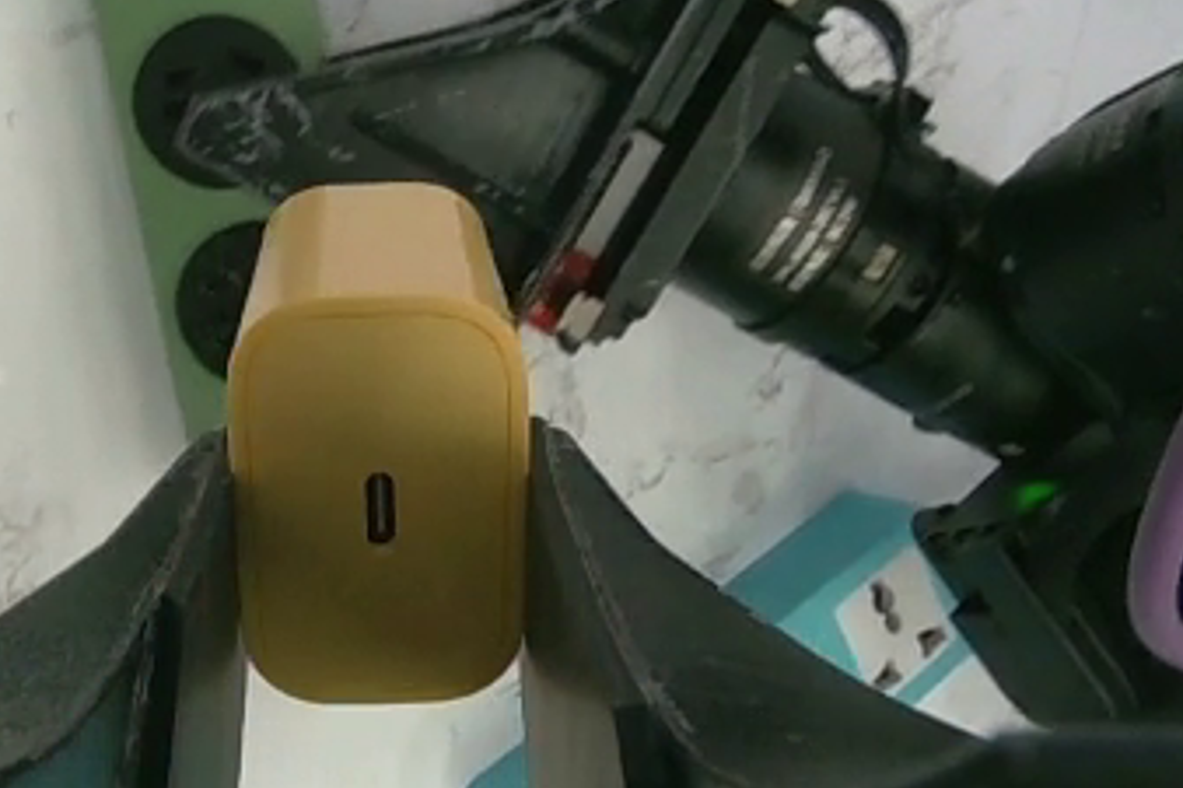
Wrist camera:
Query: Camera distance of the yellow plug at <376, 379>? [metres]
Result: about 0.127 metres
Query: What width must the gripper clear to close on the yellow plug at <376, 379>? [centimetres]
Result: about 2.8 centimetres
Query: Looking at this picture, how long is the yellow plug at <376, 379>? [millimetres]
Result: about 56 millimetres
